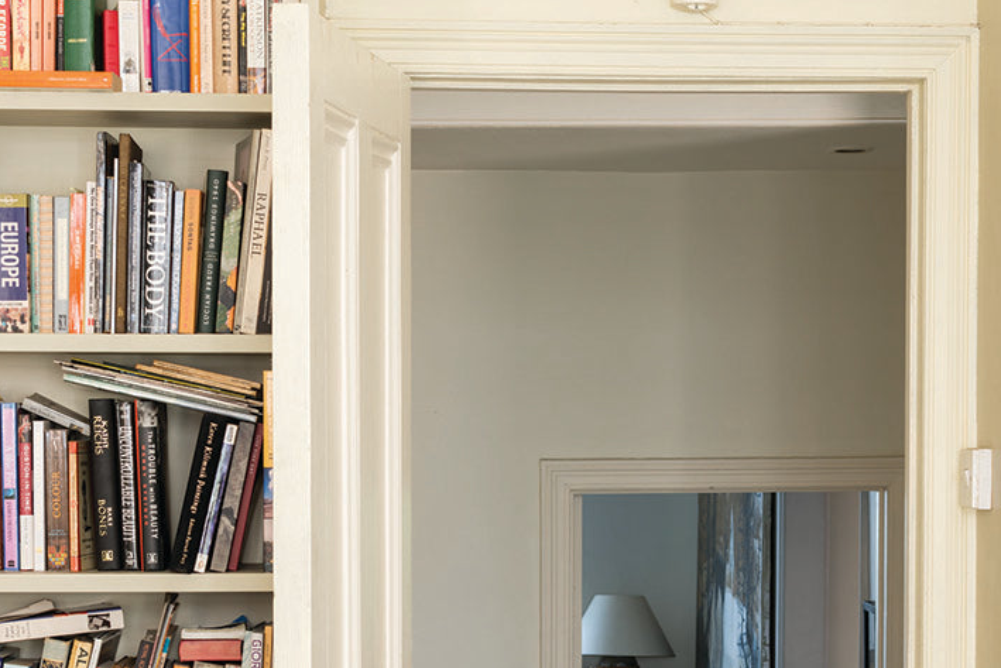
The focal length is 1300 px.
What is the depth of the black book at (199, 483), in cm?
207.4
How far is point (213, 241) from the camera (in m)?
2.061
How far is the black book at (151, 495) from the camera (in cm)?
208.0
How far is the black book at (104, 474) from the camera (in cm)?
207.2
